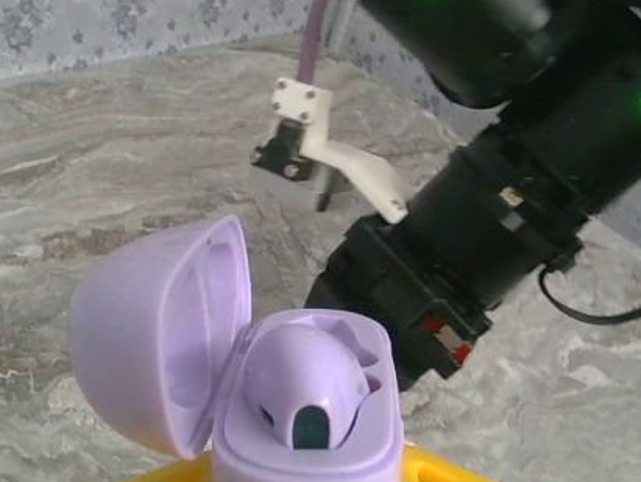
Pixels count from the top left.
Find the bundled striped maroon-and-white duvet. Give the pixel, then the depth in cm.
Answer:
no bundled striped maroon-and-white duvet in this image
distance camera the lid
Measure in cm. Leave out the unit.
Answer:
5.8
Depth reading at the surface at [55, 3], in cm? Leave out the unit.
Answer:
55.3
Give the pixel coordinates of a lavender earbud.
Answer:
[304, 382]
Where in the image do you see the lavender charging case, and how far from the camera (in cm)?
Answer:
[304, 479], 5.5 centimeters
